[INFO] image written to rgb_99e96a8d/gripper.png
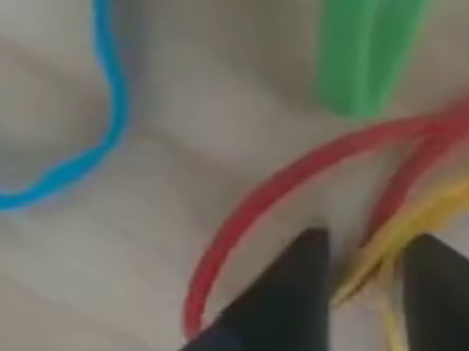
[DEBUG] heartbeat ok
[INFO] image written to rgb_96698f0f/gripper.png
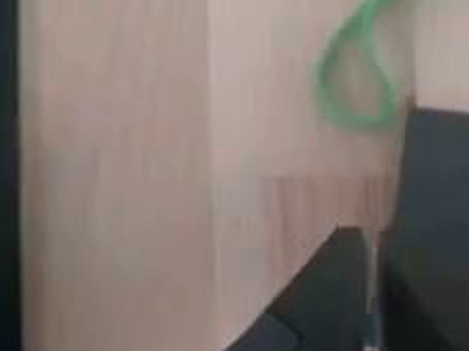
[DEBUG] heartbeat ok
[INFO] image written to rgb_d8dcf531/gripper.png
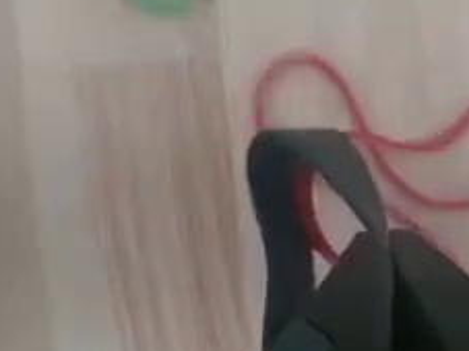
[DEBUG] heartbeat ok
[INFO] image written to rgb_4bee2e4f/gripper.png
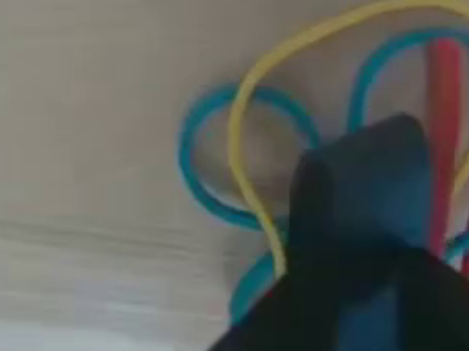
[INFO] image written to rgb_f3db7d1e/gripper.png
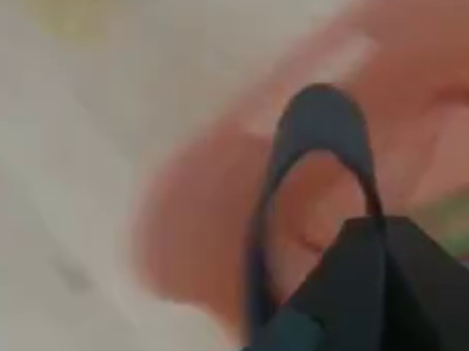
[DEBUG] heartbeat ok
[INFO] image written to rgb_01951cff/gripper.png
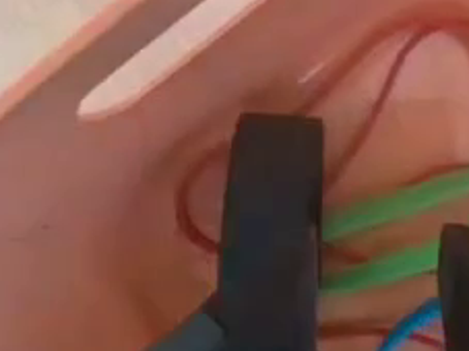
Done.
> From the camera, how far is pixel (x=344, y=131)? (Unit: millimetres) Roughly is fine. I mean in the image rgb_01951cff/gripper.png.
163 mm, roughly.
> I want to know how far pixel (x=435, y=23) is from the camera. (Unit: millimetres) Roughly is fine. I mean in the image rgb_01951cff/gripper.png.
I'd estimate 154 mm.
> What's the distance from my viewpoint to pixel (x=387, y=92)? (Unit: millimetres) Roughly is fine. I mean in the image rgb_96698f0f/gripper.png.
Approximately 143 mm.
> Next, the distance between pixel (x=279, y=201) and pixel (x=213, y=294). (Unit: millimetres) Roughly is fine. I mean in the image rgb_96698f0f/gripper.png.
I get 26 mm.
